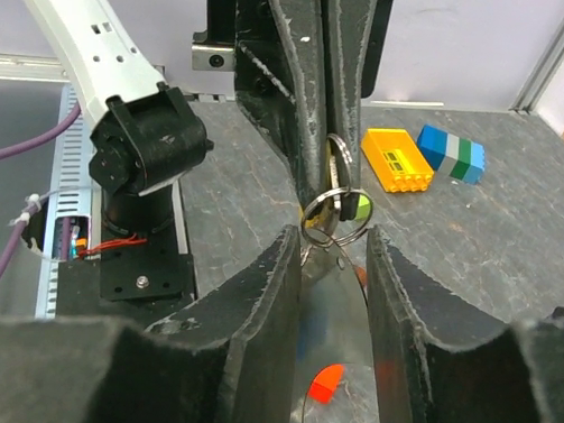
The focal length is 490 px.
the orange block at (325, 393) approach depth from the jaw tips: 34 mm
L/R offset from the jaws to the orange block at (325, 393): left: 9 mm
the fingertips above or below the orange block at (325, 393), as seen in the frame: above
